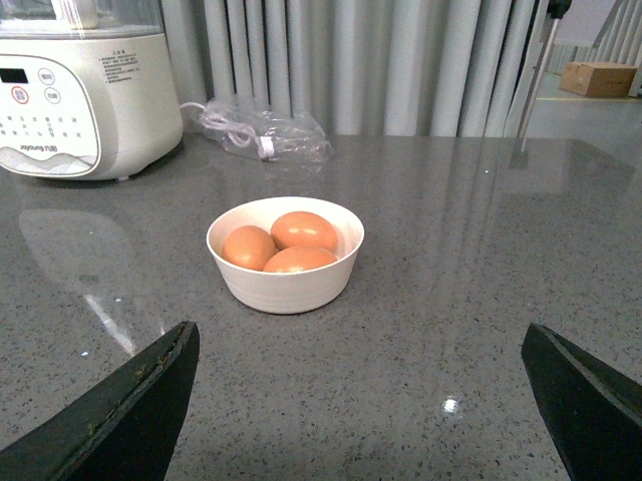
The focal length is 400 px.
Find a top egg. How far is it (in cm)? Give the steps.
Location: (299, 227)
Edges: (271, 229), (336, 232)
Size in the image = sqrt((336 - 271)**2 + (232 - 229)**2) = 65 px
Physical size ~ 5.4 cm
Distance from the camera = focal length * physical size / size in the image = 400 * 5.4 / 65 = 33.2 cm
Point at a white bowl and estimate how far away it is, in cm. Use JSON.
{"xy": [275, 293], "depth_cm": 26.9}
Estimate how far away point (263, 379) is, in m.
0.241
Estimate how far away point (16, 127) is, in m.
0.442
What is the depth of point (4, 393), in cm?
23.1
